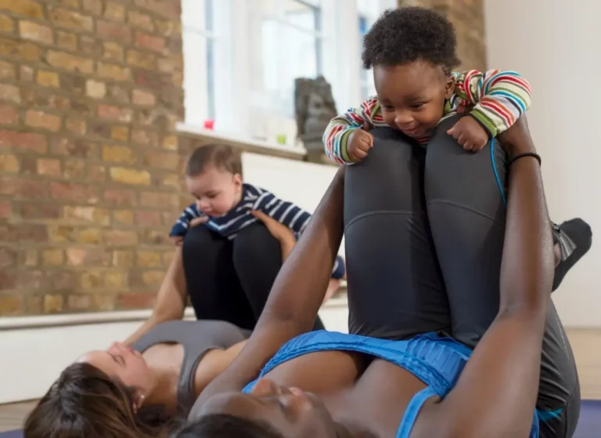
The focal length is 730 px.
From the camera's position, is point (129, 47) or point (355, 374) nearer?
point (355, 374)

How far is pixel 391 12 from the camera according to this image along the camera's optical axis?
4.42 ft

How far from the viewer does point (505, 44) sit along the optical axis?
581 centimetres

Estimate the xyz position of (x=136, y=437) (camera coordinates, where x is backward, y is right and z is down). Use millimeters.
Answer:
(-1312, -294, 391)

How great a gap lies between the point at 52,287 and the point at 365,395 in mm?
2134

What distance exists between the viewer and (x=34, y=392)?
2746 mm

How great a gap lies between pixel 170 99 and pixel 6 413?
1544 mm

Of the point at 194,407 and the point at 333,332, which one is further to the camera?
the point at 333,332

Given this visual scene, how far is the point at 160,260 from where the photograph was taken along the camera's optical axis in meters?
3.25

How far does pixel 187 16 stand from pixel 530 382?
3194mm

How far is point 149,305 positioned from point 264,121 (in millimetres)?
1375

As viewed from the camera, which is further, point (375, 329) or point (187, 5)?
point (187, 5)

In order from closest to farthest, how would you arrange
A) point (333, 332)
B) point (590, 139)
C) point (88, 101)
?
point (333, 332) < point (88, 101) < point (590, 139)

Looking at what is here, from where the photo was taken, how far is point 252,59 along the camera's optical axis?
13.4ft

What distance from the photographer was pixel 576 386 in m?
1.15

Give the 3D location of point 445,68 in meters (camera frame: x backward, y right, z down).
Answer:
(-1.34, 0.27, -0.28)

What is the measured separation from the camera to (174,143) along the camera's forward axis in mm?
3338

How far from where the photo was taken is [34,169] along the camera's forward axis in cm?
279

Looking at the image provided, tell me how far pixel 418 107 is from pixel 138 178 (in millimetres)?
2083

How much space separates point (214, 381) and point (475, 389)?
1.42 ft

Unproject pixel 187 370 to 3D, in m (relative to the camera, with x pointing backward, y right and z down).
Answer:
(-1.75, -0.27, 0.36)

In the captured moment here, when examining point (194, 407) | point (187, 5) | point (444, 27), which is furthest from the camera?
point (187, 5)

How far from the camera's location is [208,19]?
3891 mm
